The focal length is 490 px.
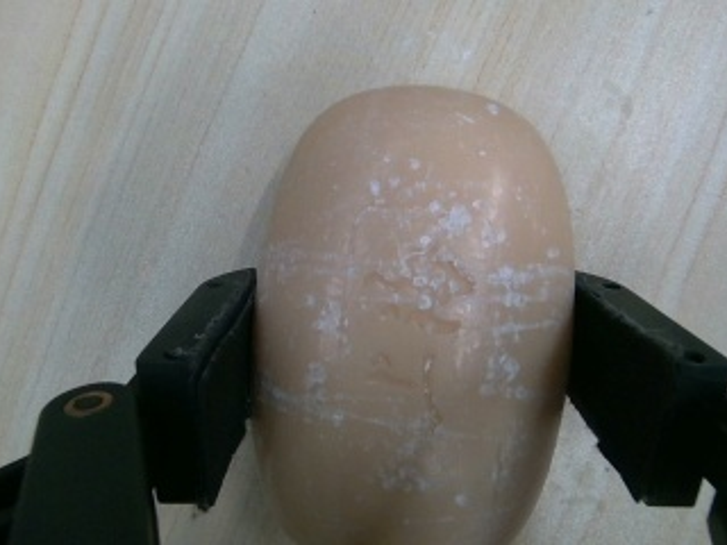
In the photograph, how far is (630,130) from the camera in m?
0.107

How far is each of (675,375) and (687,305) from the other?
0.169 ft

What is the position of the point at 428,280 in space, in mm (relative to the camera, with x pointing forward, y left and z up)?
(73, -9, -1)

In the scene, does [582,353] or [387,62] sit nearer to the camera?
[582,353]

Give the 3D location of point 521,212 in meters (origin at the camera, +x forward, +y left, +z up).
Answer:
(0.076, -0.024, 0.009)

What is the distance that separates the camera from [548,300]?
0.256 ft

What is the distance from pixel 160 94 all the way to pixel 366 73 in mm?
46

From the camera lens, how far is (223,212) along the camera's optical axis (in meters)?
0.110

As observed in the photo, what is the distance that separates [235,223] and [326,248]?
4.2cm

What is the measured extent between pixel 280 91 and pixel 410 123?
44 millimetres

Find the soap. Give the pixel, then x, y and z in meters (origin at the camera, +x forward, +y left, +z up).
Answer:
(416, 319), at (0.072, -0.008, -0.007)

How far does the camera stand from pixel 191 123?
110mm

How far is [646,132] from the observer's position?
107 mm

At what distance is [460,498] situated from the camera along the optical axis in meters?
0.071

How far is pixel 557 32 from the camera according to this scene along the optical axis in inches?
4.23

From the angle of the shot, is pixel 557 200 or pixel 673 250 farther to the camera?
pixel 673 250

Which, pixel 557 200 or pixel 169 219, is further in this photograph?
pixel 169 219

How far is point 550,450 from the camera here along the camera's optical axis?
0.082 metres
